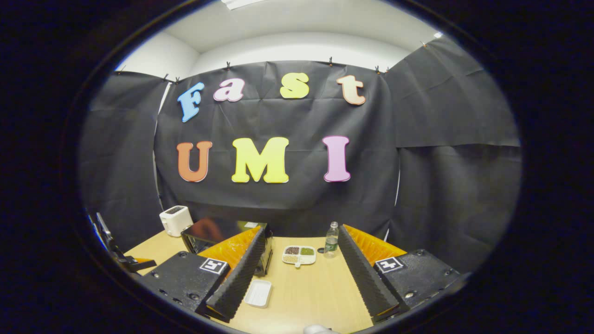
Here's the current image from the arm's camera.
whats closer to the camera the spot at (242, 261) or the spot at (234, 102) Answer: The spot at (242, 261).
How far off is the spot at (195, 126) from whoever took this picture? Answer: 83.1 cm.
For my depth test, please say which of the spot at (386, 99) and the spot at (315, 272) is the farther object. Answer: The spot at (386, 99).
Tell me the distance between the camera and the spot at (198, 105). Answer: 82.1 cm.
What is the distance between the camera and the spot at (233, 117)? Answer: 85.0 cm.
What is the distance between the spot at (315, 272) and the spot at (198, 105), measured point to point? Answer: 136.1 cm.
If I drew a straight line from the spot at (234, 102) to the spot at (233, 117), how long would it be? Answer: 12.8 cm.
